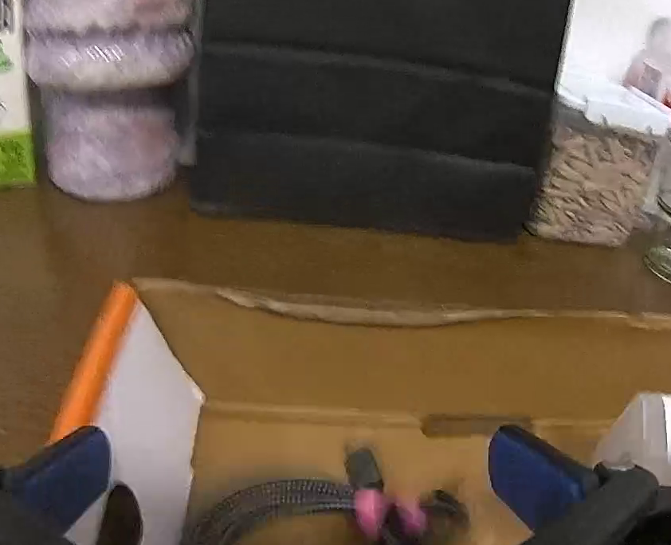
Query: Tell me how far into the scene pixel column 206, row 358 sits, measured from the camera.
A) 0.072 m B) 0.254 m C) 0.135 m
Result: B
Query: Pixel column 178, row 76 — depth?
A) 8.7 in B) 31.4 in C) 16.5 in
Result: C
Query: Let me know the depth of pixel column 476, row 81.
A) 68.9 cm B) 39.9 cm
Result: B
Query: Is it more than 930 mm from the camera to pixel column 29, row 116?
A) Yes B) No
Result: B
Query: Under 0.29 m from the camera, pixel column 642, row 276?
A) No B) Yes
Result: A
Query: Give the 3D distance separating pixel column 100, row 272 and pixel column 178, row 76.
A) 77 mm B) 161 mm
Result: B
